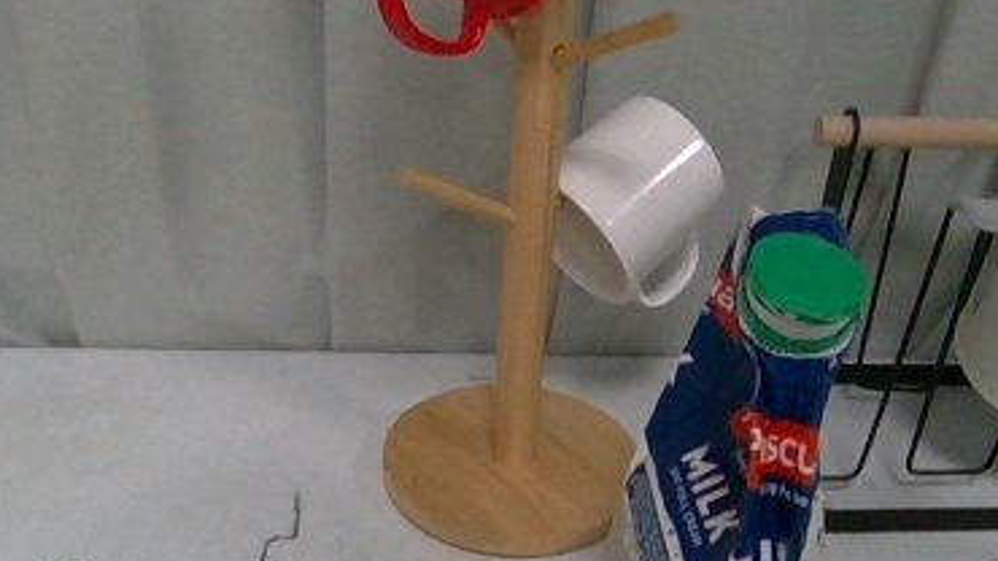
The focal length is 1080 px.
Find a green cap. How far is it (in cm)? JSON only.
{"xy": [807, 284], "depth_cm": 26.5}
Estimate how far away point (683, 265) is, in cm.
50.4
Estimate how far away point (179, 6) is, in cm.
48.6
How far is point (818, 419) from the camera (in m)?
0.278
